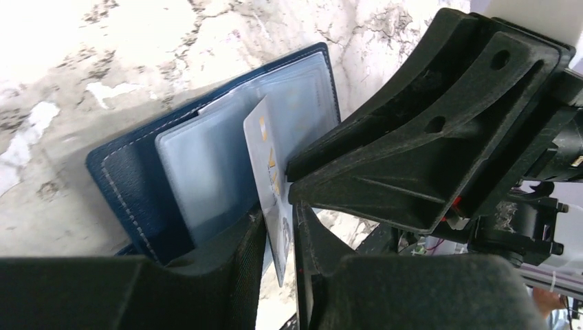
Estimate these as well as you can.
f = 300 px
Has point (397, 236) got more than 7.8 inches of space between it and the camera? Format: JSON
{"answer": true}
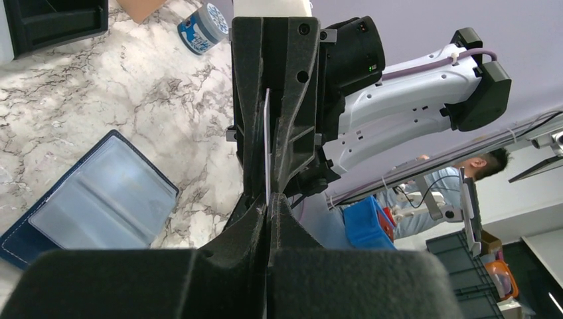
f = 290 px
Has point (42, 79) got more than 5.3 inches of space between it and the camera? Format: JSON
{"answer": true}
